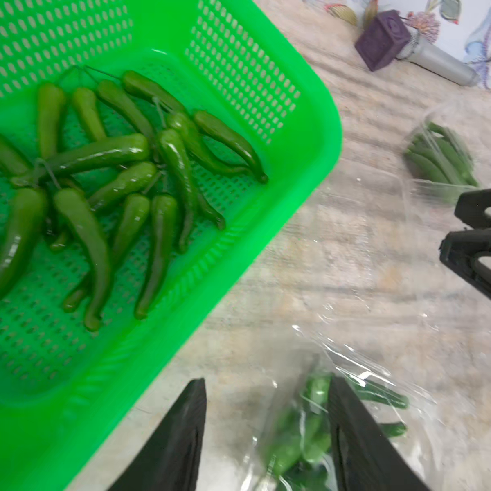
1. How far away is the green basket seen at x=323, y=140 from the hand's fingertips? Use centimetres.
approx 21.7 centimetres
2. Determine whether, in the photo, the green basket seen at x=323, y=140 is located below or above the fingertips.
above
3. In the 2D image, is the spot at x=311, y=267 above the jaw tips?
yes
